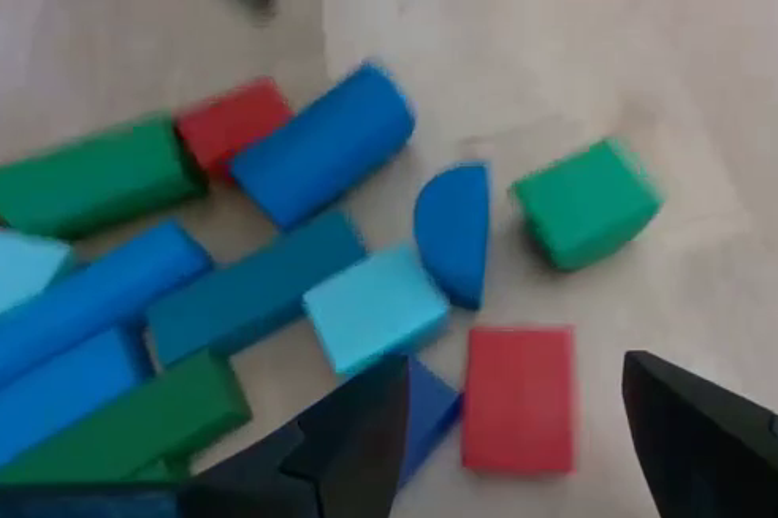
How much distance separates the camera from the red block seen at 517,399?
Around 5.2in
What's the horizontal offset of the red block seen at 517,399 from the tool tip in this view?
0.1in right
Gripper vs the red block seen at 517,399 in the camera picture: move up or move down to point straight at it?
Down
